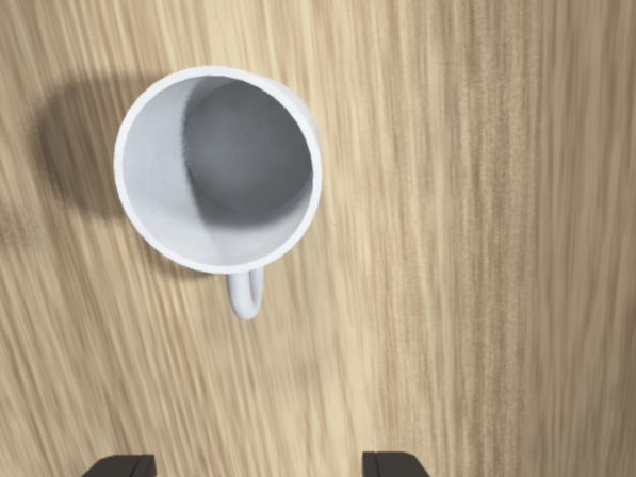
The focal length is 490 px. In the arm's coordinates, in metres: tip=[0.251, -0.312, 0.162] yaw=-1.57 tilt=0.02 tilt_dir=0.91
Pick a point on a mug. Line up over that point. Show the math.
Mug: at (221, 174)
Spot straight below the gripper: (298, 211)
Offset right in the picture ≈ -0.043 m
Offset up in the picture ≈ 0.022 m
Picture right, in the arm's axes = (cos(yaw), sin(yaw)) = (cos(-1.57), sin(-1.57)) = (0.001, -1.000)
Picture up, in the arm's axes = (-sin(yaw), cos(yaw)) = (1.000, 0.001)
Move = offset right × picture right + offset up × picture up = -0.043 × (0.001, -1.000) + 0.022 × (1.000, 0.001) = (0.022, 0.043) m
Target = tip + move = (0.251, -0.312) + (0.022, 0.043) = (0.273, -0.269) m
Distance to move = √(0.022² + 0.043²) = 0.048 m
Lined up already (within 0.02 m)? 0.048 ≥ 0.02, so no
